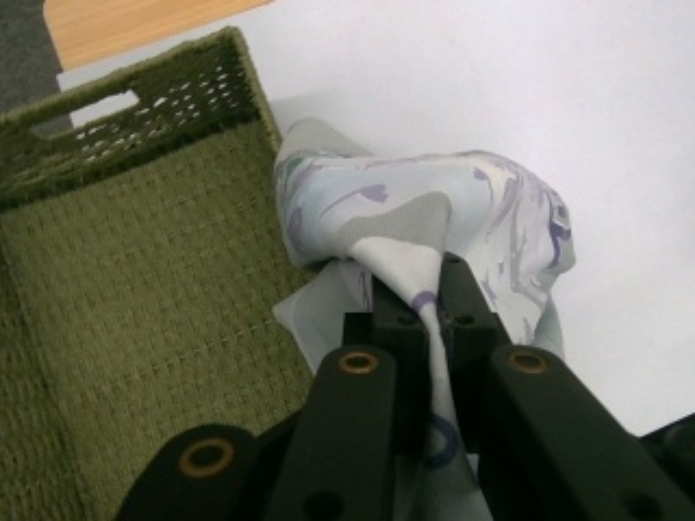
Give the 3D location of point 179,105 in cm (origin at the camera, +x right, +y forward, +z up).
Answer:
(-13.1, 37.1, 12.1)

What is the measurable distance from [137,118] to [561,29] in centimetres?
39.3

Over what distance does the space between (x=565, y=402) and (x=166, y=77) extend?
34.8 centimetres

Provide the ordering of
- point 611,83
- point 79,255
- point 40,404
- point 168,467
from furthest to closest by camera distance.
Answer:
1. point 611,83
2. point 79,255
3. point 40,404
4. point 168,467

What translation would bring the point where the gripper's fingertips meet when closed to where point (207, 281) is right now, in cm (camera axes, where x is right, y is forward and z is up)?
(-13.5, 29.6, -1.1)

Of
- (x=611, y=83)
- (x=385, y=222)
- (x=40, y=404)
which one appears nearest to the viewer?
(x=385, y=222)

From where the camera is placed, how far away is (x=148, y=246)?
0.410 metres

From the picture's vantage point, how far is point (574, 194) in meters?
0.427

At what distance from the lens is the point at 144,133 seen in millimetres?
384

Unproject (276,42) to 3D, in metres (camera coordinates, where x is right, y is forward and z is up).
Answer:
(-0.065, 0.435, 0.202)

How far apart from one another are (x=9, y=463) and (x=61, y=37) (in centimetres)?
37.0

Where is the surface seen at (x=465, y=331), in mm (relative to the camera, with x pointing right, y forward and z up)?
(20, 80, -12)

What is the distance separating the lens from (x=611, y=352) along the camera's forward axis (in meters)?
0.413

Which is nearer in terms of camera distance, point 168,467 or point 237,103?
point 168,467

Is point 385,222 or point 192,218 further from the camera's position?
point 192,218

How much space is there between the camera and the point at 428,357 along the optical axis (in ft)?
0.275

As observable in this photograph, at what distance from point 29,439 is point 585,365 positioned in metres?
0.452

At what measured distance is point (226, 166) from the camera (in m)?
0.417

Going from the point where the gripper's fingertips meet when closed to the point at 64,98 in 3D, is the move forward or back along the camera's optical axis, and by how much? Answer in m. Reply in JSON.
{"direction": "forward", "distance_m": 0.205}

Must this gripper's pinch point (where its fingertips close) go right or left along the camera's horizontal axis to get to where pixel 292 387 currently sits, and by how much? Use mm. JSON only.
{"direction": "left", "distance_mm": 61}

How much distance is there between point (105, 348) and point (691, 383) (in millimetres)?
518

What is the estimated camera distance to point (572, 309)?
0.416 m

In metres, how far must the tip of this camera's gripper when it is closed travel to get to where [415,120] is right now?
0.350

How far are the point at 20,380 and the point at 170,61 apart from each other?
26.7cm

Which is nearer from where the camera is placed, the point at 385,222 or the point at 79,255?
the point at 385,222

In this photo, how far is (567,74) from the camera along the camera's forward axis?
1.439 feet

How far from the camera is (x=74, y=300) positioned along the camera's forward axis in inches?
15.99
